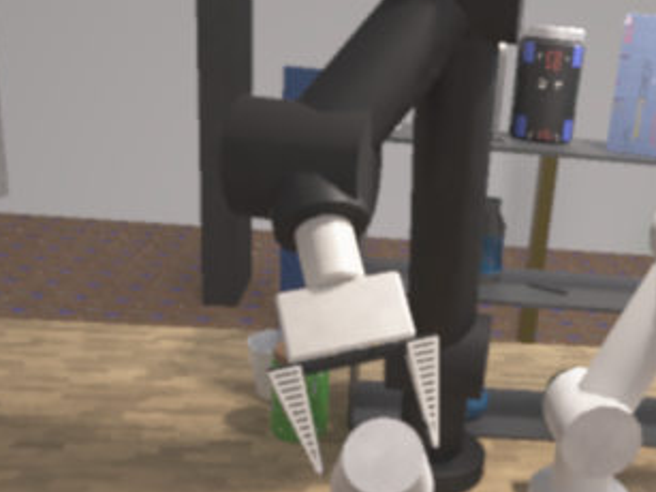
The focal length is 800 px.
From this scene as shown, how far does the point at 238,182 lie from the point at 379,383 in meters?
0.61

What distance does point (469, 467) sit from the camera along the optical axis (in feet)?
3.08

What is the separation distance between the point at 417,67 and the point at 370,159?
0.291ft

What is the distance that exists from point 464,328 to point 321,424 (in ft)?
0.90

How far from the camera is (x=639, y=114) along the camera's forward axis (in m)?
0.99

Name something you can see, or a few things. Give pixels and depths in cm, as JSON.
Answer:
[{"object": "box", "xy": [652, 84], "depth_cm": 97.2}, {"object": "jar", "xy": [545, 84], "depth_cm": 100.8}, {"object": "cup", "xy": [381, 480], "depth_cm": 54.4}]

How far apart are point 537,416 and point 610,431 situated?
31.8cm

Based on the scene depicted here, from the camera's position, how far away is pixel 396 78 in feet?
2.31

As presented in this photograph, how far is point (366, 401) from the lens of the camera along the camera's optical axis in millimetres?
1172

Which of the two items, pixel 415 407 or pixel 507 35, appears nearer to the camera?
pixel 507 35

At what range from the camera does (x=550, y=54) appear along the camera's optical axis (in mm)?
998

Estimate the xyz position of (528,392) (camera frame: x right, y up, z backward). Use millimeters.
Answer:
(310, -228, -1212)

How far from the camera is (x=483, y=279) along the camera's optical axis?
42.75 inches

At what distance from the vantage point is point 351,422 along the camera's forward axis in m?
1.09

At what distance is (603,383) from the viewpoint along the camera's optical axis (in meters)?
0.83

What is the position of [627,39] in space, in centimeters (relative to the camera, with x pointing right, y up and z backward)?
(36.8, 25.7, -97.6)
